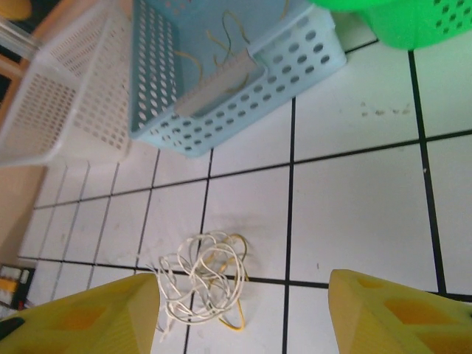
### Robot self-check: advance 10 centimeters in gripper direction; still short of the light blue basket @ 293,51?
yes

### How far ahead of your fingertips is the green basket @ 403,23, counting only the way the gripper faces?
Looking down the gripper's axis, the fingertips are behind the green basket @ 403,23 by 14.6 centimeters.

### So is the green basket @ 403,23 left of the fingers, or right of them?
To grasp the green basket @ 403,23, the jaws have to slide right.

